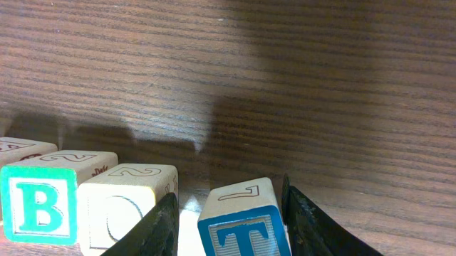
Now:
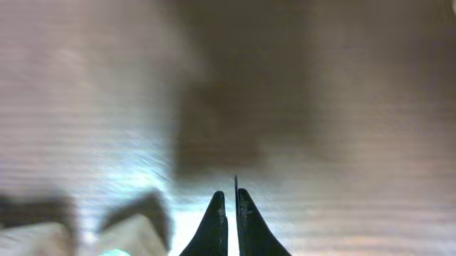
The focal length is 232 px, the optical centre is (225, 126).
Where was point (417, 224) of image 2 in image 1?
out of view
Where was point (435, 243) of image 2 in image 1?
out of view
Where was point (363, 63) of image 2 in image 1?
out of view
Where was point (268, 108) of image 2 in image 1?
[415, 61]
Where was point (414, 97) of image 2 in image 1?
out of view
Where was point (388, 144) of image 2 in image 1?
out of view
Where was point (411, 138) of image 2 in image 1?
out of view
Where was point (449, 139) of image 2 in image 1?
out of view
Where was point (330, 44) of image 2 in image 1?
out of view
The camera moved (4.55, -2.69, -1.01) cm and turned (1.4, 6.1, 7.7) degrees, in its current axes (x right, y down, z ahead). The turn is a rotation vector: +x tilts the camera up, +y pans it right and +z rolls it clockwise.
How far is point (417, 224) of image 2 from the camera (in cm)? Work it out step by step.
Same point in image 1: out of view, so can't triangulate
Estimated depth ≈ 12.9 cm
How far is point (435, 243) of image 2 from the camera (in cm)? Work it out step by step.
Same point in image 1: out of view, so can't triangulate
Estimated depth ≈ 13.1 cm
